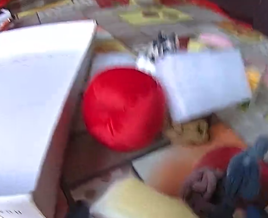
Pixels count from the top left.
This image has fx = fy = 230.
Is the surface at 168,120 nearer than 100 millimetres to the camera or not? Nope
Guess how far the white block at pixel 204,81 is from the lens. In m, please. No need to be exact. Approximately 0.17 metres
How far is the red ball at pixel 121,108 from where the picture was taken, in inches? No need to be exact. Approximately 6 inches
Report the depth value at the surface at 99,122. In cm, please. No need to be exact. Approximately 17 centimetres
